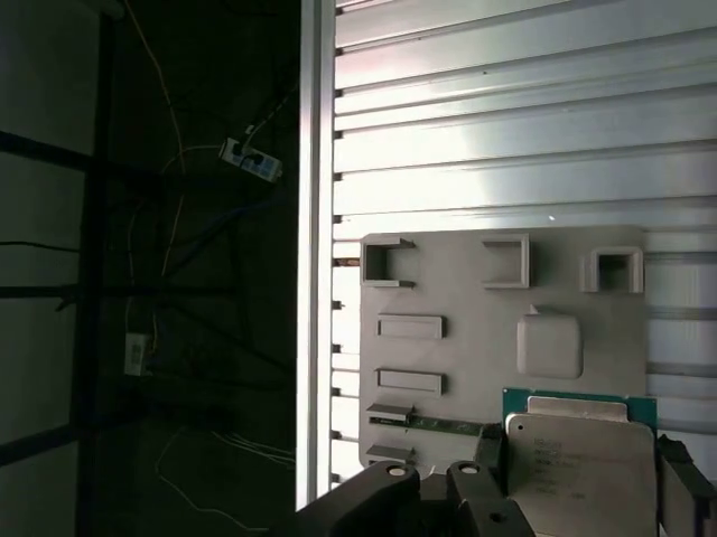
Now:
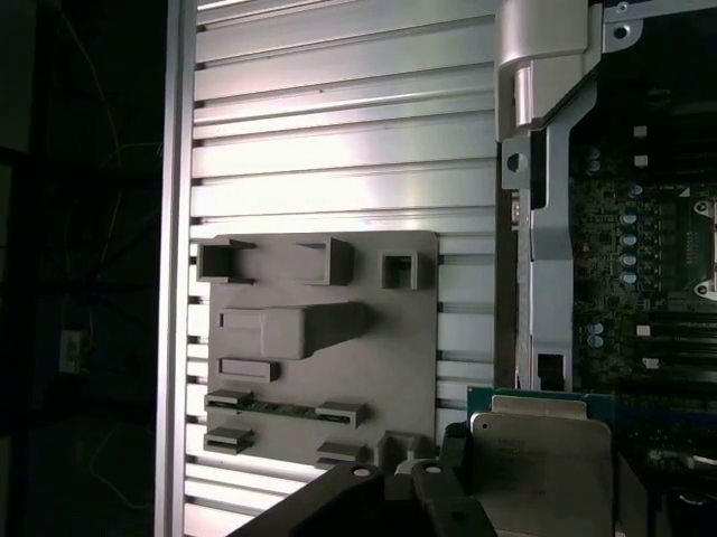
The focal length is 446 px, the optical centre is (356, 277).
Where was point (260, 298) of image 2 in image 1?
[425, 303]
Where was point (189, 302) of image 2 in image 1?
[333, 308]
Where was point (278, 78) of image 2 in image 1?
[433, 62]
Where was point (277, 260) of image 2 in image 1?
[440, 260]
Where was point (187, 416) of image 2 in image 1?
[332, 432]
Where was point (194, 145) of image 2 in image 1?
[335, 137]
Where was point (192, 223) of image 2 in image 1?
[334, 221]
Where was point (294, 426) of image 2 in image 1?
[466, 445]
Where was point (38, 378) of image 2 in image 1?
[91, 382]
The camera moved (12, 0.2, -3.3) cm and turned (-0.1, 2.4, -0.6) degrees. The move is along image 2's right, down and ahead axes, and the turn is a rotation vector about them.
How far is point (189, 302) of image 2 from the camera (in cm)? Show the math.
In image 1: (333, 308)
Lens distortion: small
With the camera's turn undone = (333, 308) rotated by (0.1, -2.4, 0.6) degrees = (314, 307)
Disparity in x = 314 - 189 = 125 px
Pixels from centre = 314 - 356 = -42 px
Depth = (focal length * move right - pixels from centre * move ahead) / disparity = (446 * 12 - (-42) * (-3.3)) / 125 = (5352 - 138.6) / 125 = 5213.4 / 125 = 41.7 cm
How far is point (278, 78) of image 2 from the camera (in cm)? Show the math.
In image 1: (433, 62)
Lens distortion: small
With the camera's turn undone = (433, 62) rotated by (0.1, -2.4, 0.6) degrees = (416, 63)
Disparity in x = 416 - 278 = 138 px
Pixels from centre = 416 - 356 = 60 px
Depth = (focal length * move right - pixels from centre * move ahead) / disparity = (446 * 12 - 60 * (-3.3)) / 138 = (5352 - (-198)) / 138 = 5550 / 138 = 40.2 cm
